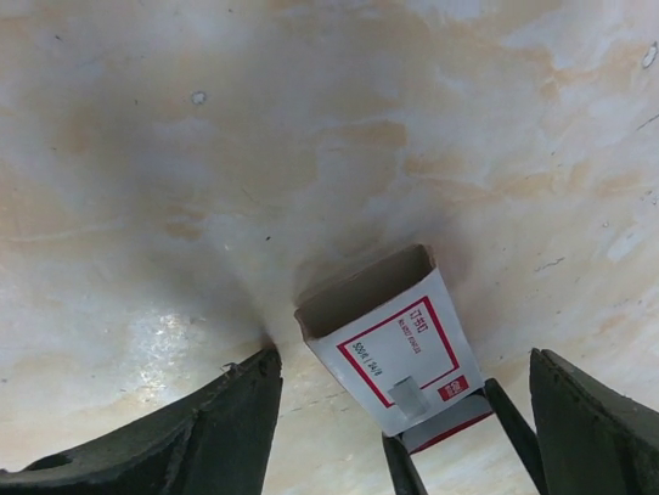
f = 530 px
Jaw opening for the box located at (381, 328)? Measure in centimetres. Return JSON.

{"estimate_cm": 3.8}

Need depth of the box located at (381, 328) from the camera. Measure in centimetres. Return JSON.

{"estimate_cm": 14.1}

